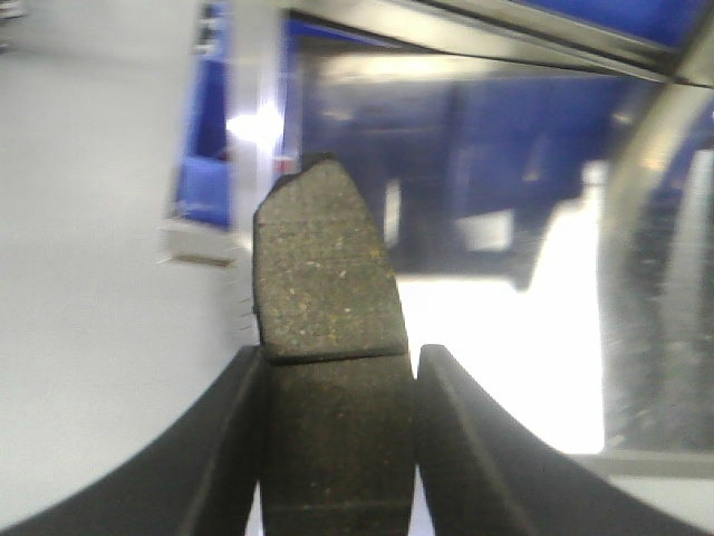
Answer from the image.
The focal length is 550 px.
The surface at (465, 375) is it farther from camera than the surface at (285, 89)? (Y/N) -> N
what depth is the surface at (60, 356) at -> Looks like 4.1 feet.
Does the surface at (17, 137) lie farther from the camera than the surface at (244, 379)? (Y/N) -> Y
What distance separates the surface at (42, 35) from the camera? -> I'd estimate 6.5 feet.
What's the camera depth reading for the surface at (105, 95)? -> Depth: 6.5 feet.
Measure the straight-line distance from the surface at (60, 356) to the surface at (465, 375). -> That's roughly 4.4 feet.
